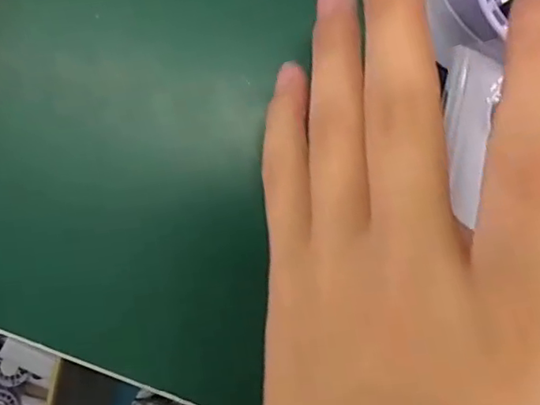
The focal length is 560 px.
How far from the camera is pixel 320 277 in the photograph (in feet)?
0.516

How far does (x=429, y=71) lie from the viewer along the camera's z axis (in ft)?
0.475

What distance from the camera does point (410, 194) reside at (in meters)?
0.143

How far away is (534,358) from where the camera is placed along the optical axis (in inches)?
5.39

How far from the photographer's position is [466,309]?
5.40 inches

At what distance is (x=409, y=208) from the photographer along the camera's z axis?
14.3cm

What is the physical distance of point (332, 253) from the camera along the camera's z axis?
15.7 centimetres

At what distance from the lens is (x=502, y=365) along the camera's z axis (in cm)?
13.6
